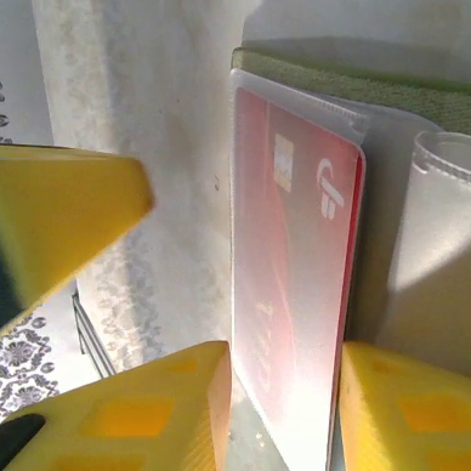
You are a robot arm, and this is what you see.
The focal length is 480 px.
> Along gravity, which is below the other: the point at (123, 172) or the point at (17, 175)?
the point at (123, 172)
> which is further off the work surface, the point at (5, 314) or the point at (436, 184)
the point at (5, 314)
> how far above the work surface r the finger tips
23mm
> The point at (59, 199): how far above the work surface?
52mm
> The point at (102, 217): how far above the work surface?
43mm
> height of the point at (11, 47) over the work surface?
19mm
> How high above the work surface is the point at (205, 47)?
0mm
